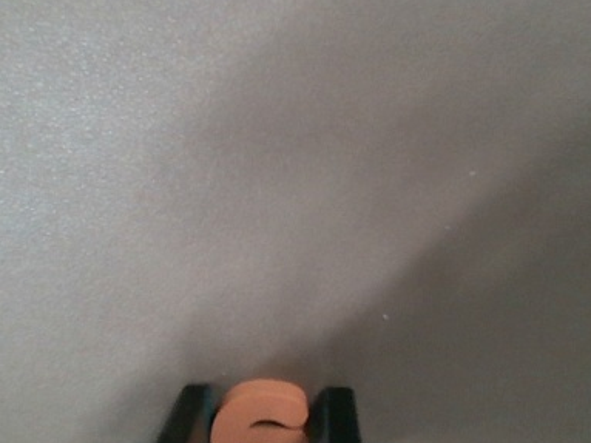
the spot at (394,167) distance to camera:
14.7 centimetres.
the spot at (519,323) distance from viewpoint:
15.5 centimetres.
the spot at (520,99) depth (from camera):
14.4 centimetres.
